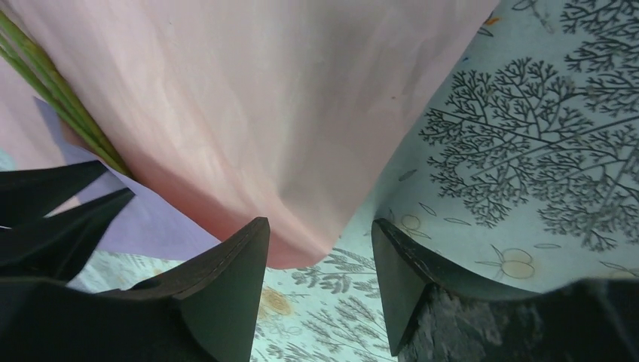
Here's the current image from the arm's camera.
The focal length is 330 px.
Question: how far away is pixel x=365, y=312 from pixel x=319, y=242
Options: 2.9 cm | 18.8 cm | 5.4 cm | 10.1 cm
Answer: 5.4 cm

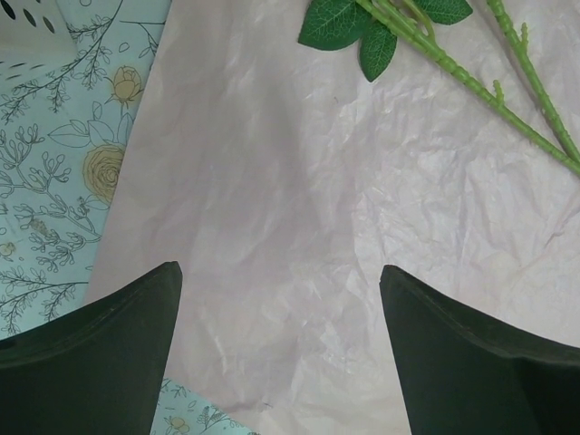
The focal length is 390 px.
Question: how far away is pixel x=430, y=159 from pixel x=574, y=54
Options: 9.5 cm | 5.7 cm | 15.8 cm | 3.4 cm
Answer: 9.5 cm

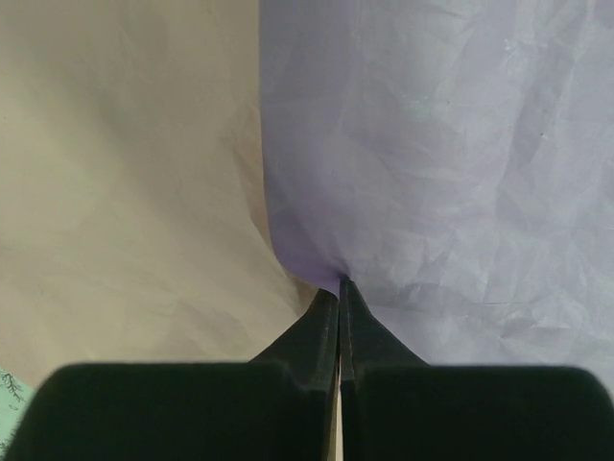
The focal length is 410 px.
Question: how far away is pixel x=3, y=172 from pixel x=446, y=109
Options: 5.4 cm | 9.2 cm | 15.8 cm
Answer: 15.8 cm

